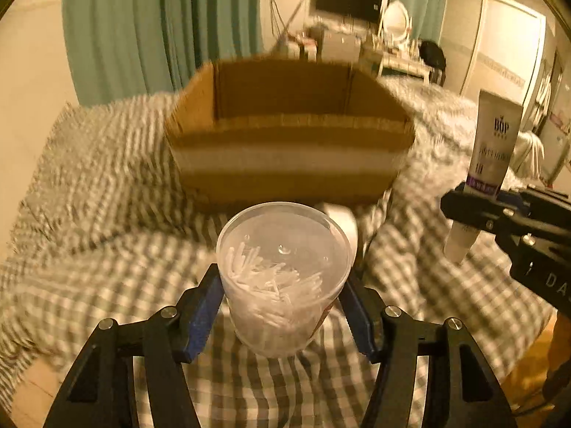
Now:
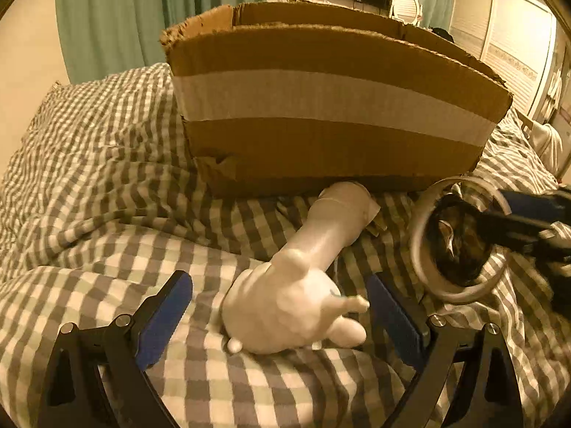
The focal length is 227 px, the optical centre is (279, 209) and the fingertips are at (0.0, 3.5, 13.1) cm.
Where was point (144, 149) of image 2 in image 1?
[151, 177]
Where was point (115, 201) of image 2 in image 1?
[135, 214]
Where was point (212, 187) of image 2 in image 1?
[196, 206]
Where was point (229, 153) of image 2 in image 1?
[203, 189]
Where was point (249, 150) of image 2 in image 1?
[215, 187]
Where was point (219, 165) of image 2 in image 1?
[198, 195]
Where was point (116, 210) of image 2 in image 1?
[137, 220]
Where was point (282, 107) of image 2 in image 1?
[240, 166]
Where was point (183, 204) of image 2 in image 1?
[178, 216]
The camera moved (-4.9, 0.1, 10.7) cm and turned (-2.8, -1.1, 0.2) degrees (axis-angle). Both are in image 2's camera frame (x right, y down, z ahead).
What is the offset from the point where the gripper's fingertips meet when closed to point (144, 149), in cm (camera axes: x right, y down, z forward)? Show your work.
Match in image 1: (151, 177)
Lens distortion: too large to triangulate
Estimated depth ≈ 21.7 cm
Right of the camera ≈ -15.3 cm
Down from the camera ≈ -6.8 cm
Offset = (right, down, depth) - fingertips = (-15.3, -6.8, 21.7) - (0.0, 3.5, 13.1) = (-15.3, -10.3, 8.6) cm
Is that point where the fingertips would close? no
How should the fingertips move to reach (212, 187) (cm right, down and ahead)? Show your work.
Match in image 1: (196, 206)
Lens distortion: too large to triangulate
Estimated depth ≈ 17.3 cm
Right of the camera ≈ -5.4 cm
Down from the camera ≈ -1.8 cm
Offset = (right, down, depth) - fingertips = (-5.4, -1.8, 17.3) - (0.0, 3.5, 13.1) = (-5.4, -5.3, 4.2) cm
Is that point where the fingertips would close? no
